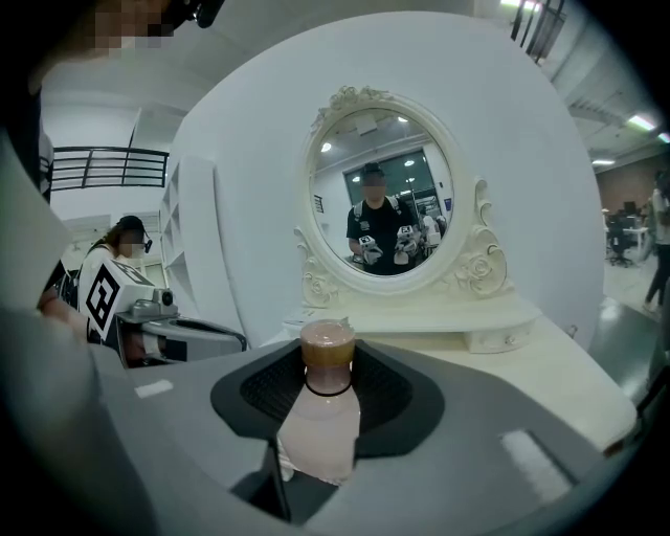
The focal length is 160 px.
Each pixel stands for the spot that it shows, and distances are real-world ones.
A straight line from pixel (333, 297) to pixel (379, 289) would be 17.0 cm long.
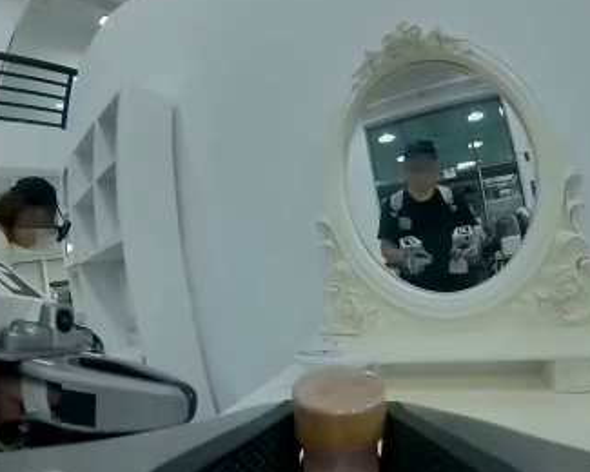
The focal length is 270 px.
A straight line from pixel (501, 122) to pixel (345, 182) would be 40.1 cm long.
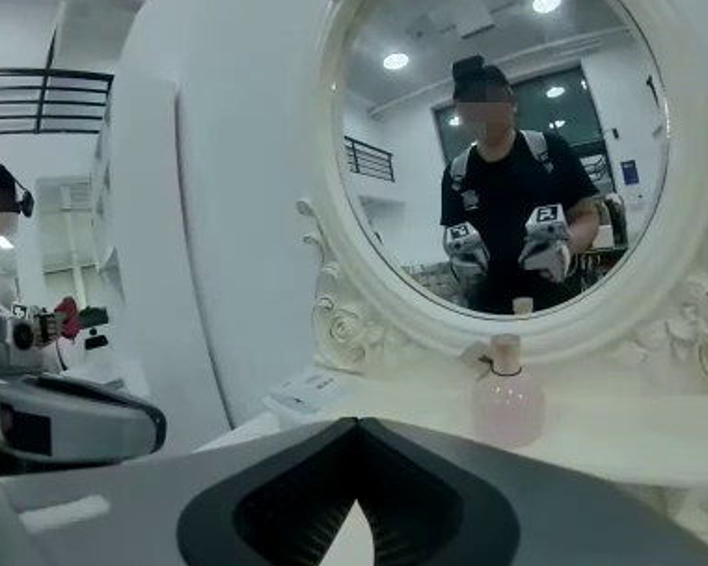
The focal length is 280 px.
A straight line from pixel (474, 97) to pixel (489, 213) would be 15.6 cm long.
